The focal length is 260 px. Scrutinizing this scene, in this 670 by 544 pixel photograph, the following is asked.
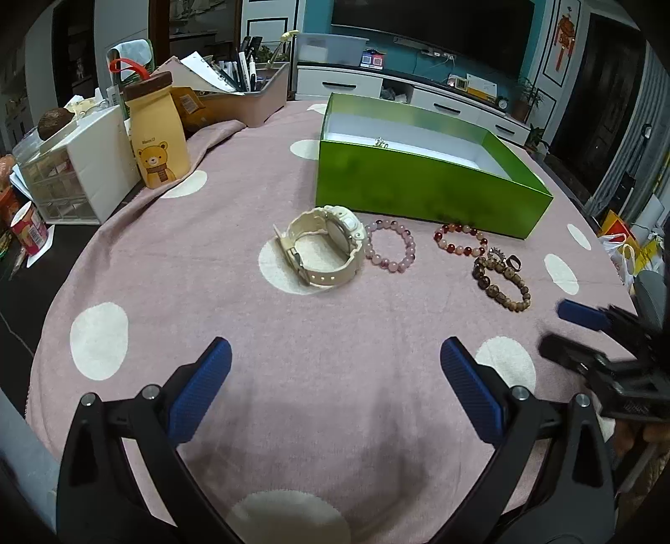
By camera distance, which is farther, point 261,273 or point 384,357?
point 261,273

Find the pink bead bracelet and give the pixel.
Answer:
(390, 247)

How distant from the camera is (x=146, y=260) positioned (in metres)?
0.187

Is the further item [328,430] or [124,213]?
[124,213]

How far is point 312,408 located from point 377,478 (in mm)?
61

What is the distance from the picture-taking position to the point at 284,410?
133mm

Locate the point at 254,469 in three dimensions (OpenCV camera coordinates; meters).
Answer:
(-0.046, 0.116, 0.107)

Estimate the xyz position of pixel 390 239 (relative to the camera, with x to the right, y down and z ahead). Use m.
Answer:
(0.051, -0.024, 0.236)

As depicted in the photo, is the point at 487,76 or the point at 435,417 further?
the point at 487,76

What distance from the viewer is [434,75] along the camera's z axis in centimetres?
159.3

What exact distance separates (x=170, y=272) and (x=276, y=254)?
3.70 inches

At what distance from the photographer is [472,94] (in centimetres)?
159.0

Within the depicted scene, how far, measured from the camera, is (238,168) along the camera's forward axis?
11.41 inches

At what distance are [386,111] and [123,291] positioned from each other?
0.409 meters

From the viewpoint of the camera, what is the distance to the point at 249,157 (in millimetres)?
310

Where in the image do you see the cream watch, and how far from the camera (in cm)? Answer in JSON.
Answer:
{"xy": [323, 247], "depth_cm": 22.0}

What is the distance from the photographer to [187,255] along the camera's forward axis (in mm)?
197

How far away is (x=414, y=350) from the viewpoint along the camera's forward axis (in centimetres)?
16.8

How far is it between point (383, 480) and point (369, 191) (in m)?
0.233
